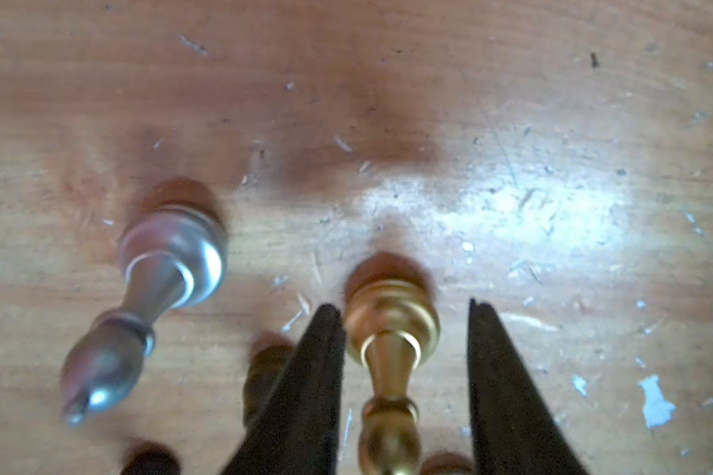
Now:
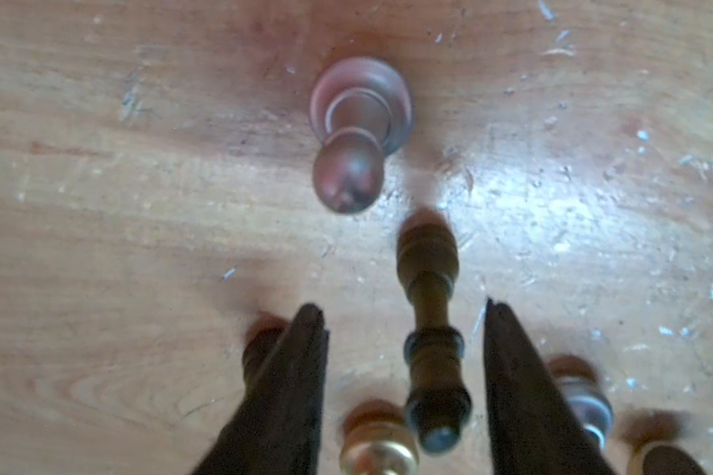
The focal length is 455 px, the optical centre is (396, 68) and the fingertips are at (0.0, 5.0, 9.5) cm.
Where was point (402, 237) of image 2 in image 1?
[251, 361]
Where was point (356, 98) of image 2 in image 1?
[151, 260]
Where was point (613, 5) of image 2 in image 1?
[408, 132]
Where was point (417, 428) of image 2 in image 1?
out of view
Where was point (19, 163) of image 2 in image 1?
out of view
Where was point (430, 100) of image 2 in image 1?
[250, 235]
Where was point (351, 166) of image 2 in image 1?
[97, 362]
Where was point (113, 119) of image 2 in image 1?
out of view
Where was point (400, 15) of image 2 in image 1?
[202, 163]
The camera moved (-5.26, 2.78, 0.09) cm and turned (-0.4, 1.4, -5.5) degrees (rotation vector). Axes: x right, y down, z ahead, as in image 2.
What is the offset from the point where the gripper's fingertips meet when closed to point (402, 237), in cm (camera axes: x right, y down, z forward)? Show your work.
Match in image 1: (251, 361)
Lens distortion: small
Corrected for the turn = (251, 361) rotated by (0.4, -1.4, 5.5) degrees = (212, 343)
Shift in x = 212 - 402 = -190 px
Pixels from centre = 212 - 396 = -184 px
Depth = (focal length × move right - pixels from centre × move ahead) / shift = (455 × (-5.26) - (-184) × 0.09) / (-190) = (-2393.3 - (-16.56)) / (-190) = -2376.74 / (-190) = 12.5 cm
Right of the camera ≈ 0.2 cm
Down from the camera ≈ 4.4 cm
Offset = (right, down, depth) - fingertips = (0.2, 4.4, 12.5) - (0.0, 5.0, 9.5) = (0.2, -0.6, 3.0) cm
Would the fingertips close on that exact spot? no
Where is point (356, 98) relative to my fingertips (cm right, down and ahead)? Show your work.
Match in image 1: (151, 260)
Lens distortion: small
Corrected for the turn = (151, 260) rotated by (0.4, -1.4, 5.5) degrees = (120, 234)
Shift in x = 120 - 356 = -236 px
Pixels from centre = 120 - 396 = -276 px
Depth = (focal length × move right - pixels from centre × move ahead) / shift = (455 × (-5.26) - (-276) × 0.09) / (-236) = (-2393.3 - (-24.84)) / (-236) = -2368.46 / (-236) = 10.0 cm
Right of the camera = (x - centre x) × depth / focal length = (356 - 396) × 10.0 / 455 = -0.9 cm
Down from the camera = (y - centre y) × depth / focal length = (98 - 68) × 10.0 / 455 = 0.7 cm
Offset = (right, down, depth) - fingertips = (-0.9, 0.7, 10.0) - (0.0, 5.0, 9.5) = (-0.9, -4.3, 0.5) cm
Would the fingertips close on that exact spot? no
